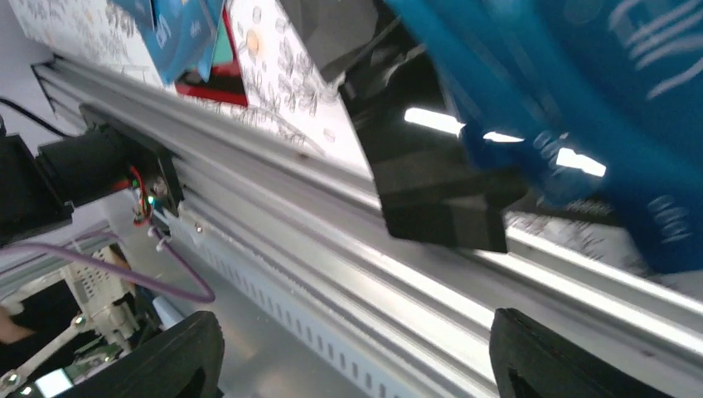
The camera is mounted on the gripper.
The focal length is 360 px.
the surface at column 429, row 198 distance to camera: 132mm
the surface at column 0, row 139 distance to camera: 281mm
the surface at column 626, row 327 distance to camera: 107mm
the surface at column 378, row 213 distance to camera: 165mm
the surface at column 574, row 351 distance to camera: 66mm
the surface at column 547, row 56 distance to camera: 84mm
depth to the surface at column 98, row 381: 59mm
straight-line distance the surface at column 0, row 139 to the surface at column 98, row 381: 335mm
